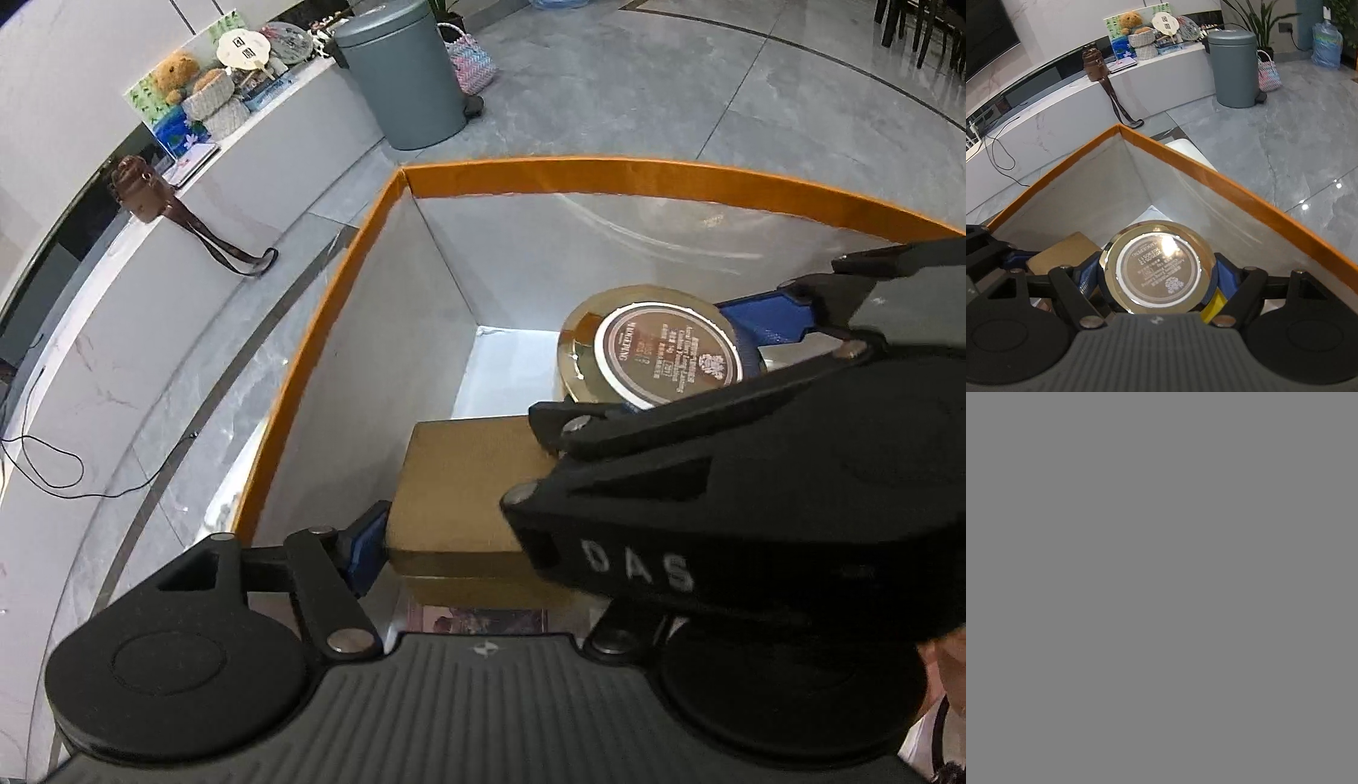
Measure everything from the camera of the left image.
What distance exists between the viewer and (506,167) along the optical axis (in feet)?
0.507

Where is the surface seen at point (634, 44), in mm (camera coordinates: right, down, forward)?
(506, -1221, 1117)

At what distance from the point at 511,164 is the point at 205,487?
0.908 metres

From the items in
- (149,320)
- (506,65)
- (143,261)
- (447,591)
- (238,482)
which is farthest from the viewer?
(506,65)

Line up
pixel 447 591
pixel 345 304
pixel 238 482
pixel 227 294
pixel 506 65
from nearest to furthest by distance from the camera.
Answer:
1. pixel 447 591
2. pixel 345 304
3. pixel 238 482
4. pixel 227 294
5. pixel 506 65

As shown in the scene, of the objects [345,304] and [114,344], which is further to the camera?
[114,344]

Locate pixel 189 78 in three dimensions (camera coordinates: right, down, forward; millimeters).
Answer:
(-740, -805, 715)

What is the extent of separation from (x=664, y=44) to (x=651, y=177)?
157.4 cm

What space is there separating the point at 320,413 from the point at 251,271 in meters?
1.090

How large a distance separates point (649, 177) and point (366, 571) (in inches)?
6.14

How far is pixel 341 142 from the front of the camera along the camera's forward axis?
1.043m

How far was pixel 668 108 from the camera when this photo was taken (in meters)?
0.919

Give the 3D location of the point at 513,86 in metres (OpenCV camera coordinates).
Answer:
(0.083, -0.951, 1.116)

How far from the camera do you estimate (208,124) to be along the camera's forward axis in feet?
2.715

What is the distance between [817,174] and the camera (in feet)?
2.388

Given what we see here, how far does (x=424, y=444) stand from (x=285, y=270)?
3.381 feet

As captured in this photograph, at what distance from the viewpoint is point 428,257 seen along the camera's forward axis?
19.1cm

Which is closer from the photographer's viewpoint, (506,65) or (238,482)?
(238,482)

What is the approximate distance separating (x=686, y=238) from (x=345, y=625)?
170 millimetres

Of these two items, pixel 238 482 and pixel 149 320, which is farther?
pixel 149 320

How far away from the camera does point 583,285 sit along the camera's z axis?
7.85 inches

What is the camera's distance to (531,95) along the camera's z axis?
3.513 ft

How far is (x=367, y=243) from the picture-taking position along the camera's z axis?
0.502 feet
